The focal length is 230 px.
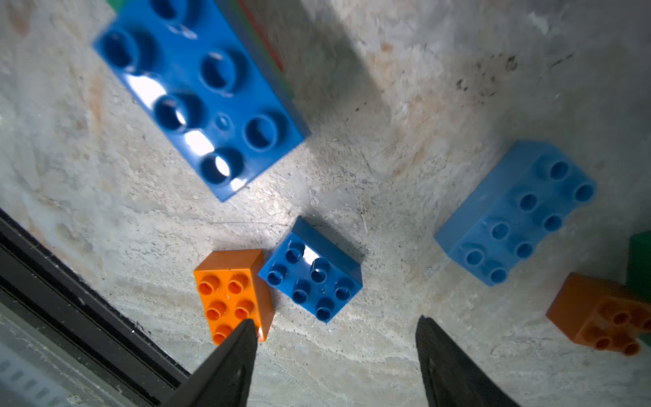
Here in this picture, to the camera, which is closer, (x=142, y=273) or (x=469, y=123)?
(x=469, y=123)

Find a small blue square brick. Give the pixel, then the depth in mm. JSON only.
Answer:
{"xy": [312, 278], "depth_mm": 119}

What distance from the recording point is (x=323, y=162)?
12.3 cm

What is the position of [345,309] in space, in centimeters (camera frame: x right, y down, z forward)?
(1.1, 6.7, 15.2)

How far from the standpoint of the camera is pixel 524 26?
0.334 feet

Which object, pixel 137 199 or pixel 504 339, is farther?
pixel 504 339

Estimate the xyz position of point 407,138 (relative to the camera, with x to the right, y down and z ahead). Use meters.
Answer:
(0.040, -0.030, 0.118)

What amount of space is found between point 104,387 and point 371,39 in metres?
0.286

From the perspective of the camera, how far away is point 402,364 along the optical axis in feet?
0.543

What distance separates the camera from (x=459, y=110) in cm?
11.3

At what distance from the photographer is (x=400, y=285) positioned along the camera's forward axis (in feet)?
0.477

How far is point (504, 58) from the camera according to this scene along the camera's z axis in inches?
4.17

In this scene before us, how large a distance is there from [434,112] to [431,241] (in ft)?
0.221

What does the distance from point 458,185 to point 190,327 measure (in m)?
0.194

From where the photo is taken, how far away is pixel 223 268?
0.404 feet

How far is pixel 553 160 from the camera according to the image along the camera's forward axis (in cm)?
9.7

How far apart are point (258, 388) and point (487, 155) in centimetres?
21.6

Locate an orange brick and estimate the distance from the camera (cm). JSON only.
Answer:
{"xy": [234, 293], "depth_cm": 12.2}

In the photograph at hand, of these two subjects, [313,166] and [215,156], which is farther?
[313,166]
